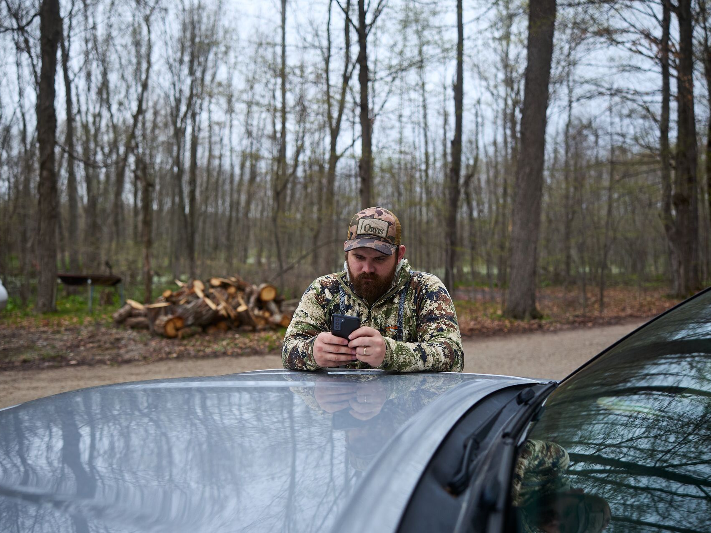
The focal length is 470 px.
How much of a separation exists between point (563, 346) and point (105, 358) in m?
7.88

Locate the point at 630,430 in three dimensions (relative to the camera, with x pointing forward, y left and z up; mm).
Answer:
(1071, -616, -368)

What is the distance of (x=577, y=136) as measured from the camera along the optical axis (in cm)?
1661

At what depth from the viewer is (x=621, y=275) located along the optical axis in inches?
1023

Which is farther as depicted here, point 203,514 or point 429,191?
point 429,191

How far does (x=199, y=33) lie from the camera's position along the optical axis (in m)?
20.2

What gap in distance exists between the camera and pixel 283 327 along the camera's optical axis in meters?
10.6

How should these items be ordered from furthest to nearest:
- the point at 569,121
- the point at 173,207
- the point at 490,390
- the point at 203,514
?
1. the point at 173,207
2. the point at 569,121
3. the point at 490,390
4. the point at 203,514

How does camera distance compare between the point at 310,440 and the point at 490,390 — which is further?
the point at 490,390

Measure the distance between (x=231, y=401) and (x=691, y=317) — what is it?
1.35 metres

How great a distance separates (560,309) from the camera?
14.4 meters

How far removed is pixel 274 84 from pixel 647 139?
14351mm

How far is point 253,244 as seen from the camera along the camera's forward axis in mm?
32849

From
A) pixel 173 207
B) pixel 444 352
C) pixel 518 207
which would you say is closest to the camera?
pixel 444 352

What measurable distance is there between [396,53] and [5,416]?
13.5 m

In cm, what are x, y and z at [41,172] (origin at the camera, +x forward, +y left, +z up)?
(1255, 843, 253)

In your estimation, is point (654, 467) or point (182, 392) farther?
point (182, 392)

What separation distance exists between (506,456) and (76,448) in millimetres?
957

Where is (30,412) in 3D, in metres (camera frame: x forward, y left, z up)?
(1.35, 0.94, -0.42)

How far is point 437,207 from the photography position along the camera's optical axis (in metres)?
15.5

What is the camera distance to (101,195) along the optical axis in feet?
86.9

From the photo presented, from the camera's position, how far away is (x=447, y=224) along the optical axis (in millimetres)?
15672

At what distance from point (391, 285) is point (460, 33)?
14.6 m
